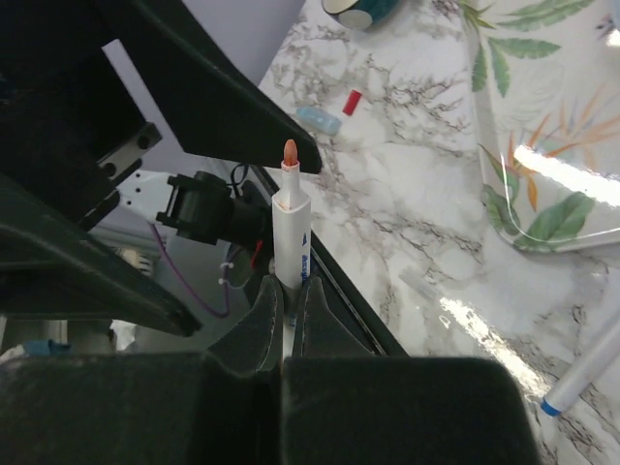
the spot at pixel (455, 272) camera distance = 0.335 metres.
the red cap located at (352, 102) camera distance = 0.486 metres.
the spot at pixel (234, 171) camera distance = 0.680 metres.
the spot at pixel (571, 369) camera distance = 0.252 metres.
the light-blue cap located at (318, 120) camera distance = 0.517 metres.
